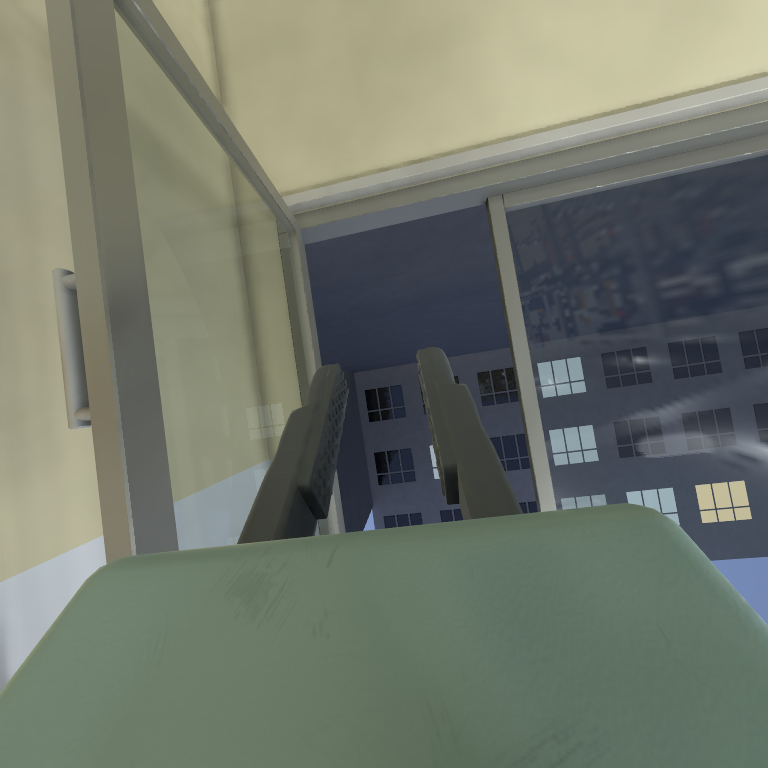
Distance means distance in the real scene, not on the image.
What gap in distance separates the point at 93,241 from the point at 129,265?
0.073ft

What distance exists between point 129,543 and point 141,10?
46.6cm

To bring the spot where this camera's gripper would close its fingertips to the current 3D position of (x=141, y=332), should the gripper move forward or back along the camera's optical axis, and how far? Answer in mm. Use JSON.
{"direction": "forward", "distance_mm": 80}

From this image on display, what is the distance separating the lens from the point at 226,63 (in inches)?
28.29

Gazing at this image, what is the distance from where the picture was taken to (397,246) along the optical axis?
280.2 centimetres

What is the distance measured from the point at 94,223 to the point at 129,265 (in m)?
0.029

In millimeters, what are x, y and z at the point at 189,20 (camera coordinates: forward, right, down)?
(639, -440, -822)

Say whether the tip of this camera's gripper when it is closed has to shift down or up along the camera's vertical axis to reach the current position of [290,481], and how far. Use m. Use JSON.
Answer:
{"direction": "down", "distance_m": 0.038}

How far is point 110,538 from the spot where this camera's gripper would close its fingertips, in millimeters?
219

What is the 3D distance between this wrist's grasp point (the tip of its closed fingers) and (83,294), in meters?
0.217

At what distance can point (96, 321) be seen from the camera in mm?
191

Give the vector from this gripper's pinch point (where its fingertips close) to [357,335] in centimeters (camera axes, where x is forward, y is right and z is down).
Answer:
(630.4, -60.3, -109.2)

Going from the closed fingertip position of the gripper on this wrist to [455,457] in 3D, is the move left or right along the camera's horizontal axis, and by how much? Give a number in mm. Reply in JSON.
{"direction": "right", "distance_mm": 18}

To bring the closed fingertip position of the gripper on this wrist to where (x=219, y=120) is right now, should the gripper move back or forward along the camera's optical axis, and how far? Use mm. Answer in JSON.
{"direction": "forward", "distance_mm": 240}

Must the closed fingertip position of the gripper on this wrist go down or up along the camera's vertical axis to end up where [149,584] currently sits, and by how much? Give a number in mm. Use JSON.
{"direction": "down", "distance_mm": 42}

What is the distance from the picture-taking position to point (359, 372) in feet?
49.018

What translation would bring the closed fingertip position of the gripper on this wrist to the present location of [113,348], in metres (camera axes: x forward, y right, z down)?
(0.057, -0.182, -0.010)

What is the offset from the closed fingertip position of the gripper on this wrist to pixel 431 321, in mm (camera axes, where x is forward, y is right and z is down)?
(6036, 1039, -1352)

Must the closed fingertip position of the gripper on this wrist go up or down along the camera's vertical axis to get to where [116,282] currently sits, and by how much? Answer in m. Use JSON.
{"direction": "up", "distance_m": 0.058}

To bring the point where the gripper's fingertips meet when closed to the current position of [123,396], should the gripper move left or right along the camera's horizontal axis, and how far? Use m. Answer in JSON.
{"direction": "left", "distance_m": 0.177}
